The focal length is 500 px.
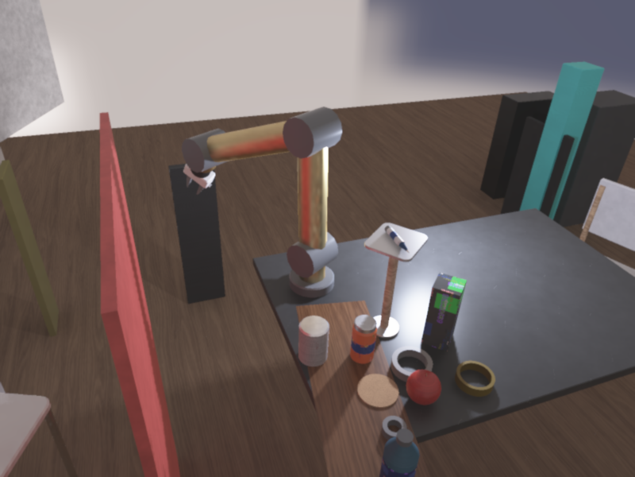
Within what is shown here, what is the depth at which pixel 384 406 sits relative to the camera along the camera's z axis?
1149 mm

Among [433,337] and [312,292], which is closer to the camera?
[433,337]

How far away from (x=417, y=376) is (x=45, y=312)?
2.105 m

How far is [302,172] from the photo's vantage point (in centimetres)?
129.5

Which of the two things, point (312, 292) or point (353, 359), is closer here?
point (353, 359)

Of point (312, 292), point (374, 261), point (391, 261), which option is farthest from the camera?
point (374, 261)

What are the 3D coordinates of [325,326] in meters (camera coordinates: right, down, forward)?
(0.020, 0.214, 1.213)

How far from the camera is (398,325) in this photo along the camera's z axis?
1373 mm

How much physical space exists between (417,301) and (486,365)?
28.0 cm

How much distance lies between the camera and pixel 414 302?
147.0 centimetres

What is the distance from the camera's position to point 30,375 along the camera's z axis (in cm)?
238.2

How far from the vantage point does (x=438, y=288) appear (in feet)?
4.028

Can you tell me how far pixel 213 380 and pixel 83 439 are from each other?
59.0 centimetres

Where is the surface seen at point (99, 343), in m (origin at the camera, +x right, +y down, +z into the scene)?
(-1.125, 0.543, 2.570)

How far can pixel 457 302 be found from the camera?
1.217m

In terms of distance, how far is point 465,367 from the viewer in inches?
49.23

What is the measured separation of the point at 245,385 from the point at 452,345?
132.8cm
